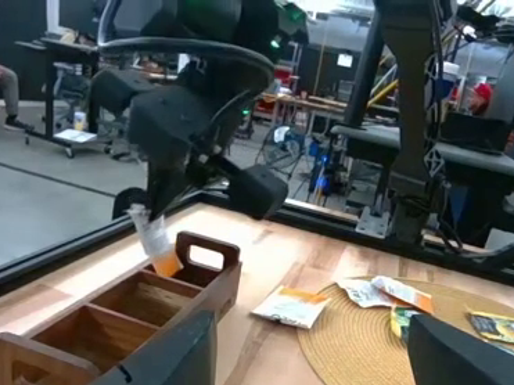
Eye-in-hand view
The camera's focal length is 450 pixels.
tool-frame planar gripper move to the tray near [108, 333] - 151 mm left / 132 mm down
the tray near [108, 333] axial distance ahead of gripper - 227 mm
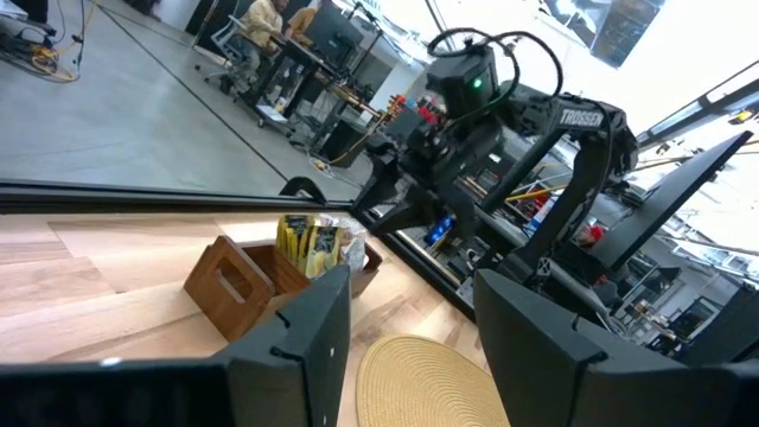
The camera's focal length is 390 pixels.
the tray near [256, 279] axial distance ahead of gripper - 194 mm
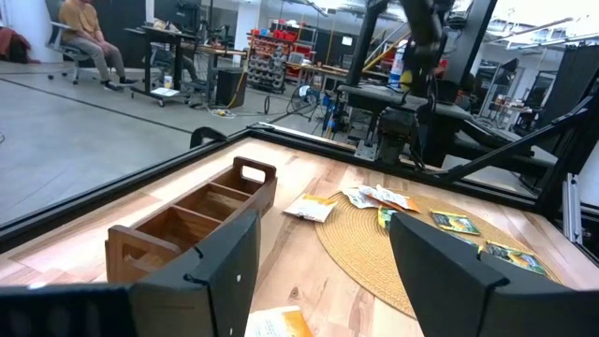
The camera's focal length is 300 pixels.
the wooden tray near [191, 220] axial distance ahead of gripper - 226 mm
